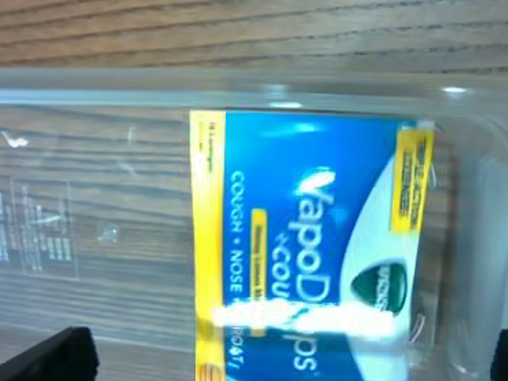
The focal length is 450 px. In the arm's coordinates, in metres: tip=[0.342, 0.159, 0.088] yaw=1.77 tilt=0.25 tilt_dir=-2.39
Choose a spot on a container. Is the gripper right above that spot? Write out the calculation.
Container: pixel (48, 146)
Where the gripper would land: (311, 259)
Gap right in the image ≈ -0.122 m
Gap up in the image ≈ 0.031 m
Image right, in the arm's axes = (cos(yaw), sin(yaw)) = (cos(1.77), sin(1.77)) = (-0.198, 0.980)
Image up, in the arm's axes = (-sin(yaw), cos(yaw)) = (-0.980, -0.198)
Move = gap right × image right + gap up × image up = -0.122 × (-0.198, 0.980) + 0.031 × (-0.980, -0.198) = (-0.006, -0.126) m
Goal = tip + move = (0.342, 0.159) + (-0.006, -0.126) = (0.336, 0.033) m
Length of the move = √((-0.006)² + (-0.126)²) = 0.126 m
Lined up (within 0.02 m)? 0.126 ≥ 0.02, so no
